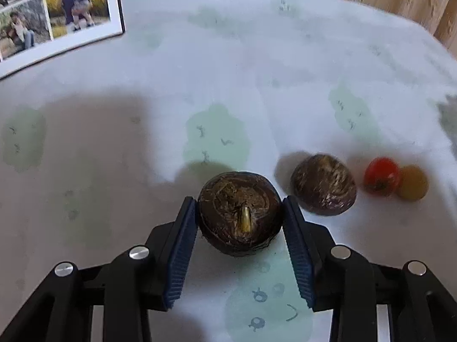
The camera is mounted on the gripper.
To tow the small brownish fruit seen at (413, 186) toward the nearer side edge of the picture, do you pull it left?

no

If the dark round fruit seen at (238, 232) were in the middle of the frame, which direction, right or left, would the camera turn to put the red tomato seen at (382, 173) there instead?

right

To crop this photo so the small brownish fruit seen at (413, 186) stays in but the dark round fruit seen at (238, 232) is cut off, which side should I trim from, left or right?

left

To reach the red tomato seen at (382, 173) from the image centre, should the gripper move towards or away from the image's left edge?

away from

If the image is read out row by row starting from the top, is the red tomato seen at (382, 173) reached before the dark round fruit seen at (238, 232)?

yes

